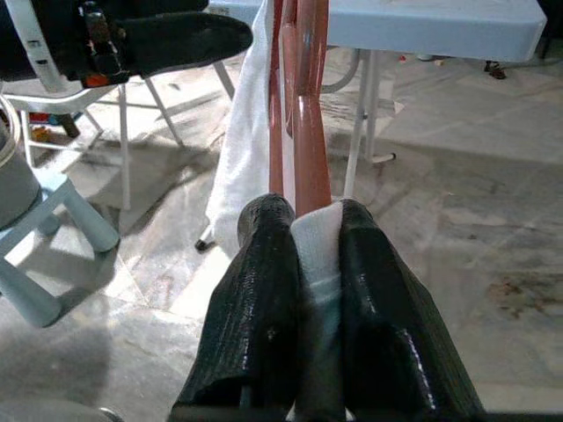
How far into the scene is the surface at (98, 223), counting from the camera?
1066 millimeters

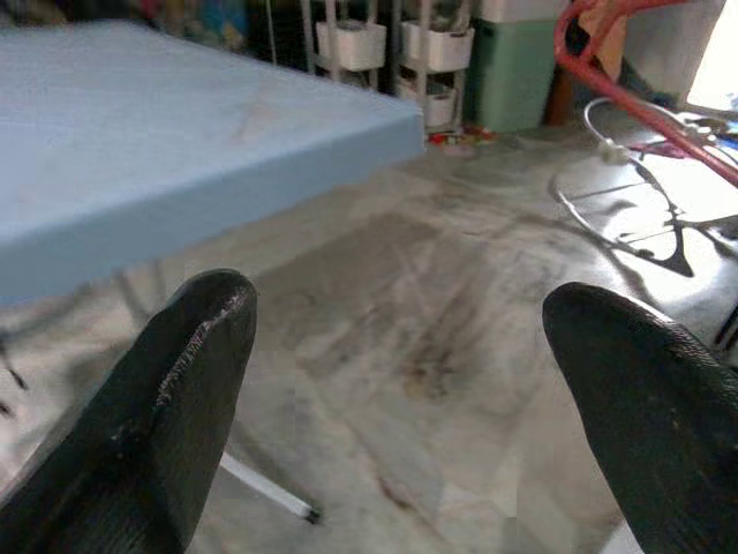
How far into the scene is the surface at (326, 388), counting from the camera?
1064 millimeters

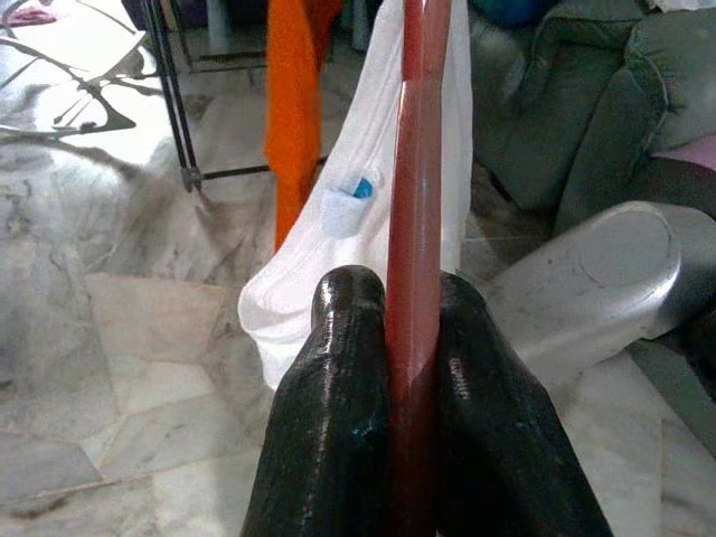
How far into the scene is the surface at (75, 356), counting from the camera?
902 millimeters

